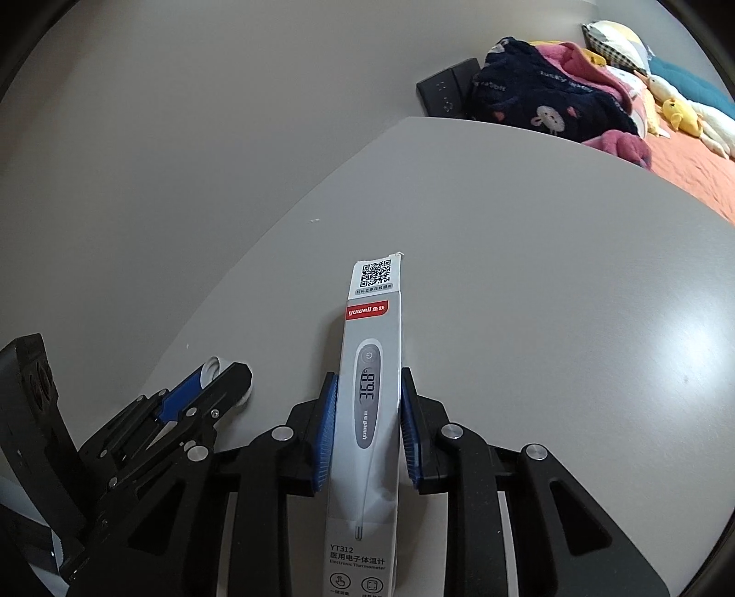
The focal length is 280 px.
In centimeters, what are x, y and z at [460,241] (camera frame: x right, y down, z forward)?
(6.2, -4.6, 18.0)

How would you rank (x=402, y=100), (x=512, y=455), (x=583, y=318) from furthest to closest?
(x=402, y=100) > (x=583, y=318) > (x=512, y=455)

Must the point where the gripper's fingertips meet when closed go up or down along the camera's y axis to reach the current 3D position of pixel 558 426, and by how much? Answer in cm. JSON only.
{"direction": "down", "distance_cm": 1.9}

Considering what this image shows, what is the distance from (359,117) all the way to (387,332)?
12.14 inches

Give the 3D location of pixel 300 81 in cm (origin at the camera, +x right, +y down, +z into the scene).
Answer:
(-7.5, -24.9, 22.7)

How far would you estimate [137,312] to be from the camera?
0.789ft

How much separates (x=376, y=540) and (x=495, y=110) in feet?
1.600

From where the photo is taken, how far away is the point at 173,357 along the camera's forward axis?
268 mm

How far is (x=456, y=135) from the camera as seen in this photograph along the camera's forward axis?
255mm

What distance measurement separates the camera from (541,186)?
0.173 metres

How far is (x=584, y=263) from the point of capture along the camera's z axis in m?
0.132

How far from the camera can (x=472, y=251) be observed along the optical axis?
172 millimetres

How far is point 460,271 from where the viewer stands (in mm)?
169

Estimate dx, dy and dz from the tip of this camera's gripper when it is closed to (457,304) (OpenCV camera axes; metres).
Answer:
(0.051, -0.039, 0.030)

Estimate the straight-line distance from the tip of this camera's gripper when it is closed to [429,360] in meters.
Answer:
0.039

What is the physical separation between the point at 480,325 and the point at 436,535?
0.113m

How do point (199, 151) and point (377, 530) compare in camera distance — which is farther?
point (199, 151)

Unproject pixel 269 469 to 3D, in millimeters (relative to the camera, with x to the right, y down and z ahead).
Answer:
(-26, 42, 62)

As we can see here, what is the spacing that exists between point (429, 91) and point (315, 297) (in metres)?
0.358

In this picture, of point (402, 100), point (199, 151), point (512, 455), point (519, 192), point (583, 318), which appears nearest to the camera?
point (512, 455)

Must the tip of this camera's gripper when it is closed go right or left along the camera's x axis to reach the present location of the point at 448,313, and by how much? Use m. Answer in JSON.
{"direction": "right", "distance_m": 0.045}

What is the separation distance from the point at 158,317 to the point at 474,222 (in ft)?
1.106

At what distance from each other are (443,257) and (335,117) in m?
0.234

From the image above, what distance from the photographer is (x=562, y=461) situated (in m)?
0.093

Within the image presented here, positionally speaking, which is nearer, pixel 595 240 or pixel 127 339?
pixel 595 240

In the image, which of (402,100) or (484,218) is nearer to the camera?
(484,218)

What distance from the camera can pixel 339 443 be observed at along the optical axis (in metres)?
0.098
